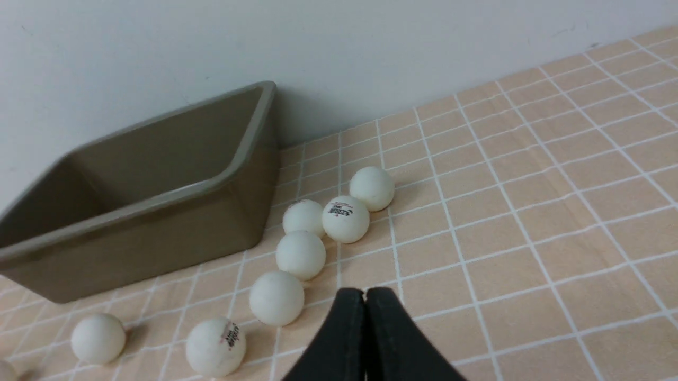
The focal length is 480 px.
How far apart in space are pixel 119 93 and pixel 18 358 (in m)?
0.303

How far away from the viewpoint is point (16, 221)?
0.504 metres

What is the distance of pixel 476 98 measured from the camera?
531mm

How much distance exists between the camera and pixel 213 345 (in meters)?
0.316

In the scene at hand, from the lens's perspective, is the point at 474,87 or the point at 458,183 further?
the point at 474,87

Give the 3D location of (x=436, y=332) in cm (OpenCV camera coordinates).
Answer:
(5.5, 8.4, 30.2)

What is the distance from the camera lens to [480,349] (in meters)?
0.283

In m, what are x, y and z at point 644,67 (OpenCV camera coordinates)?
(0.283, -0.126, 0.463)

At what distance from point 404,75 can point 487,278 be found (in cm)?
29.9

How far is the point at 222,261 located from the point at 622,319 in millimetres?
327

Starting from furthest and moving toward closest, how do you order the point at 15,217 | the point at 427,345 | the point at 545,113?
1. the point at 15,217
2. the point at 545,113
3. the point at 427,345

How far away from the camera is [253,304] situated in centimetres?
34.0

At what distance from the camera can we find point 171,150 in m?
0.583

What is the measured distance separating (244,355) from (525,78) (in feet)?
1.338

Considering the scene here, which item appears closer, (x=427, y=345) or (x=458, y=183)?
(x=427, y=345)

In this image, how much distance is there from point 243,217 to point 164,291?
0.350 ft

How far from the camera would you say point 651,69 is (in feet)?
1.500

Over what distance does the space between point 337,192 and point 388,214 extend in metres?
0.077

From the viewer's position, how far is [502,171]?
16.07 inches

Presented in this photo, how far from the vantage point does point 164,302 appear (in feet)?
1.420

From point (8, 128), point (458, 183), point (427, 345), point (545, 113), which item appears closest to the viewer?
point (427, 345)

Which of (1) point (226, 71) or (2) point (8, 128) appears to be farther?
(2) point (8, 128)

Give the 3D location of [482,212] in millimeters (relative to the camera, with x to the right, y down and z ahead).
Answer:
(104, 11, 375)
